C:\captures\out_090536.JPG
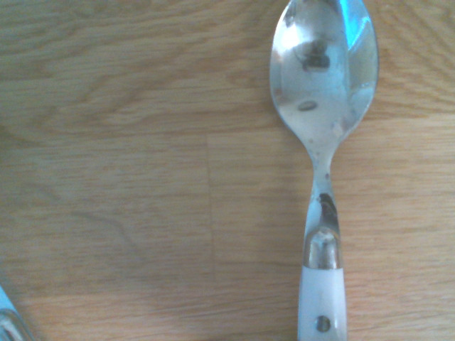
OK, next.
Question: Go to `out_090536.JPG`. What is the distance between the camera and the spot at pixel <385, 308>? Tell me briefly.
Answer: Around 15cm.

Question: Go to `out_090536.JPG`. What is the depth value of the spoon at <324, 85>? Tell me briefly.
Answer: About 14cm.

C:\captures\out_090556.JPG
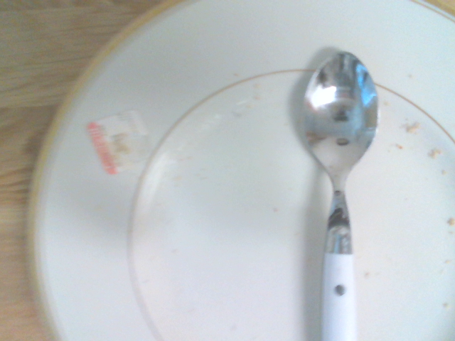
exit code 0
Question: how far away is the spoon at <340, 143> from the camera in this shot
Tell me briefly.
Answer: It's about 21cm away.

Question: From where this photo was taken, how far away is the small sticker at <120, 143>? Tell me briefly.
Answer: It's about 22cm away.

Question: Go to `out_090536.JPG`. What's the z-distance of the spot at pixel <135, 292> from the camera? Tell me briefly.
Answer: I'd estimate 15cm.

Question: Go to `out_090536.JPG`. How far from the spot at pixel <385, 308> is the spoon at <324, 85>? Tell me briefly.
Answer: About 8cm.

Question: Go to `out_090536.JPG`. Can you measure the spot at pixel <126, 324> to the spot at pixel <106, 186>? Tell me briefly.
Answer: My estimate is 5cm.

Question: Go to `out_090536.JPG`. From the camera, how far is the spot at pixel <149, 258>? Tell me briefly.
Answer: 15cm.

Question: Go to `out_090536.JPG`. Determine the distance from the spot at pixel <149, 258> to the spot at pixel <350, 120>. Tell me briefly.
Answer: I'd say 8cm.

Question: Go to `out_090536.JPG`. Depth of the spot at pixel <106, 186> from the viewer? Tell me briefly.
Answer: Roughly 15cm from the viewpoint.

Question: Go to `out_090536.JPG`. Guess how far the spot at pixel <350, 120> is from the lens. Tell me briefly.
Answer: About 14cm.

